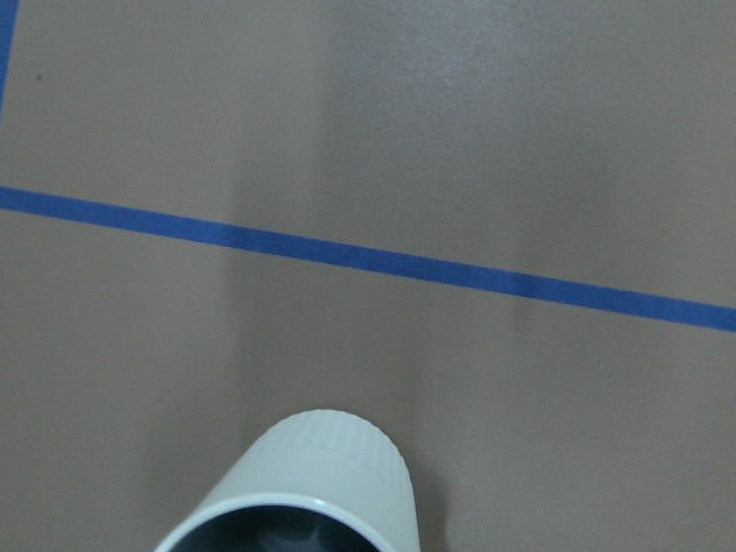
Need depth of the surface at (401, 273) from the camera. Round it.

That's 24 cm.

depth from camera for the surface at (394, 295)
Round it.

It's 24 cm away.

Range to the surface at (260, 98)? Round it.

Close to 24 cm.

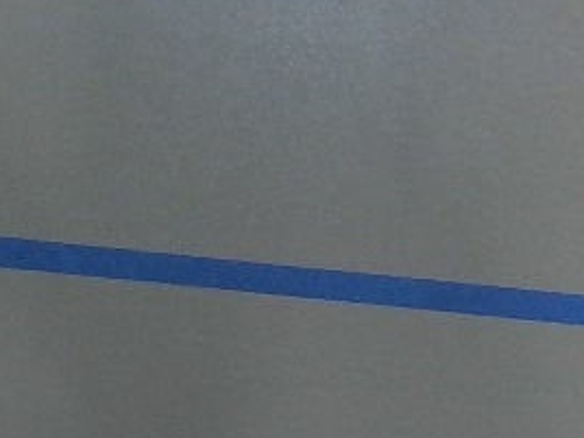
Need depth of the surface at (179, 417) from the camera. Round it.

That's 33 cm.

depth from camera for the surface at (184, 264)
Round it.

It's 33 cm away.

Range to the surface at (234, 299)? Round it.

Close to 33 cm.

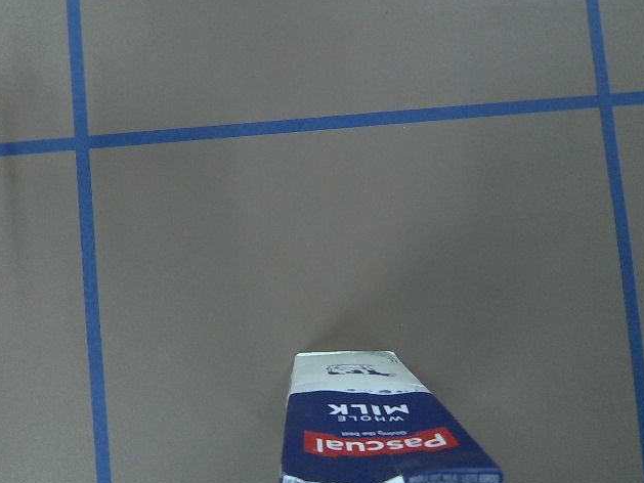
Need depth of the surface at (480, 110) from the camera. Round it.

That's 37 cm.

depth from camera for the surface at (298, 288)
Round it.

It's 35 cm away.

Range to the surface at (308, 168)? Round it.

Close to 36 cm.

